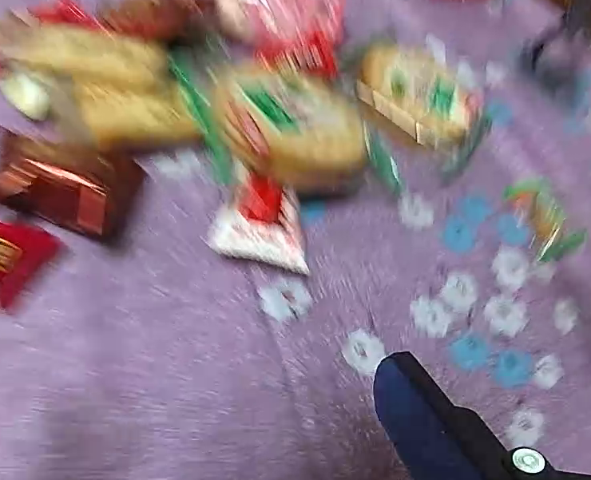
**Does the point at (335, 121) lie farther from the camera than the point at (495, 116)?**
No

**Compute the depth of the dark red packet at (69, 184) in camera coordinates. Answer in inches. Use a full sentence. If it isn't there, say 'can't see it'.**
The dark red packet at (69, 184) is at a depth of 6.4 in.

